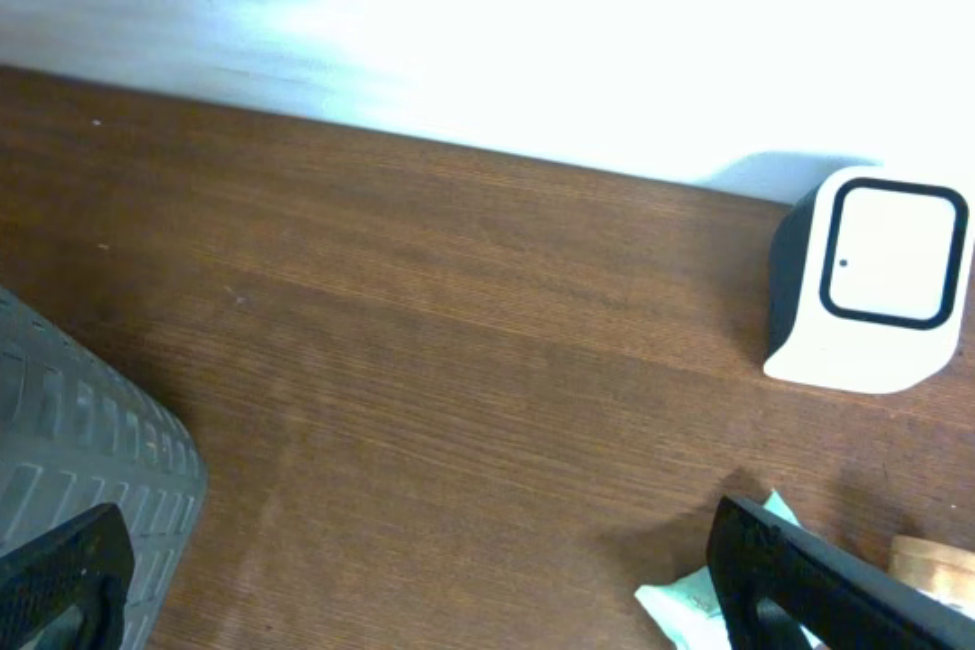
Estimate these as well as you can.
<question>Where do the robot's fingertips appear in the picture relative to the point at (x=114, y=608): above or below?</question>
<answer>above</answer>
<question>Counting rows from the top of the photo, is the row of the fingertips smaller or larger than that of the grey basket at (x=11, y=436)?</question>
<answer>larger</answer>
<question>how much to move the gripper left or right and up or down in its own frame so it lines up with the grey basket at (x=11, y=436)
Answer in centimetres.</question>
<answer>left by 13.0 centimetres and down by 4.0 centimetres</answer>
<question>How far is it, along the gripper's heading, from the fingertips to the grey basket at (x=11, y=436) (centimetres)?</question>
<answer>7.9 centimetres</answer>
